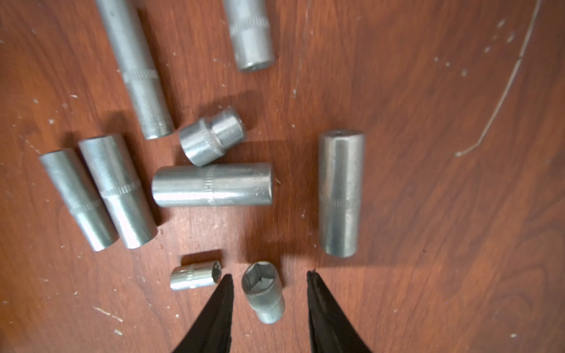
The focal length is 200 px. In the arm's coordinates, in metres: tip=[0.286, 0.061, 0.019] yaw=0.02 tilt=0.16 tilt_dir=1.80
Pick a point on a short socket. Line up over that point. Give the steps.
Short socket: pixel (264, 292)
Spot straight below the gripper: (276, 287)
Gap right in the image ≈ -0.005 m
Gap up in the image ≈ 0.003 m
Image right, in the arm's axes = (cos(yaw), sin(yaw)) = (cos(0.02), sin(0.02)) = (1.000, 0.020)
Image up, in the arm's axes = (-sin(yaw), cos(yaw)) = (-0.020, 1.000)
Move = gap right × image right + gap up × image up = -0.005 × (1.000, 0.020) + 0.003 × (-0.020, 1.000) = (-0.005, 0.003) m
New position = tip + move = (0.286, 0.061) + (-0.005, 0.003) = (0.281, 0.064) m
Length of the move = √((-0.005)² + 0.003²) = 0.006 m
Lined up before moving (within 0.02 m)? 0.006 < 0.02, so yes
